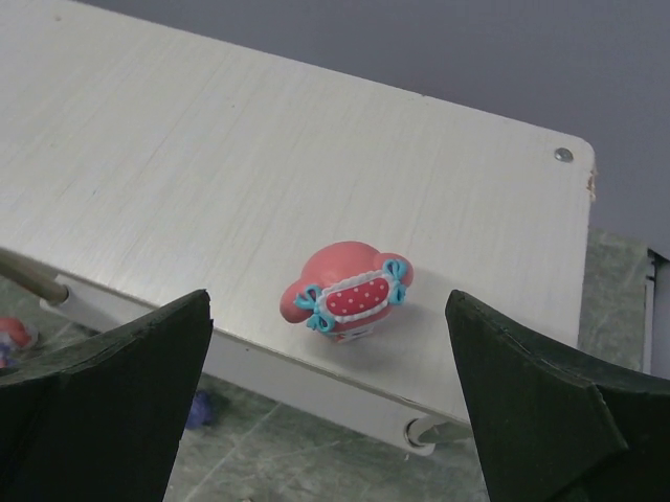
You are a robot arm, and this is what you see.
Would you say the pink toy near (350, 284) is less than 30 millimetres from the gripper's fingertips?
yes
